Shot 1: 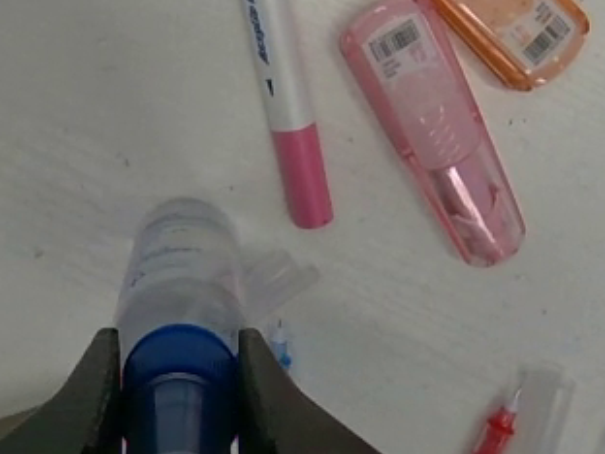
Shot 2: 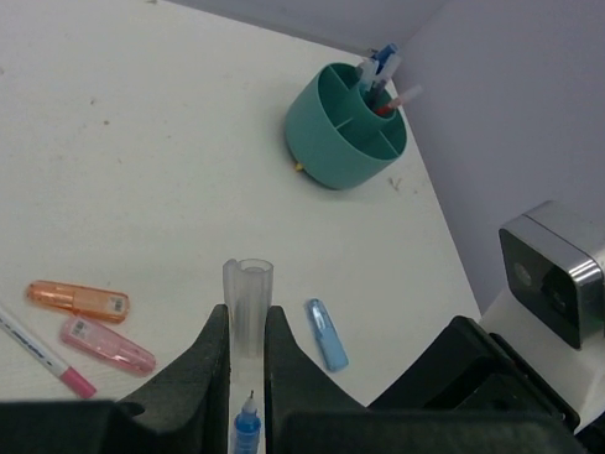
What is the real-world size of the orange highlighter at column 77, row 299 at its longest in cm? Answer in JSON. {"value_cm": 8.5}
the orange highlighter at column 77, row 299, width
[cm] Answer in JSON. {"value_cm": 2.6}
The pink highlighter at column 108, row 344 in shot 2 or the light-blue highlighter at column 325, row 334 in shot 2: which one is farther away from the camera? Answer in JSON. {"value": "light-blue highlighter"}
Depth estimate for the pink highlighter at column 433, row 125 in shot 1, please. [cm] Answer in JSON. {"value_cm": 21.3}
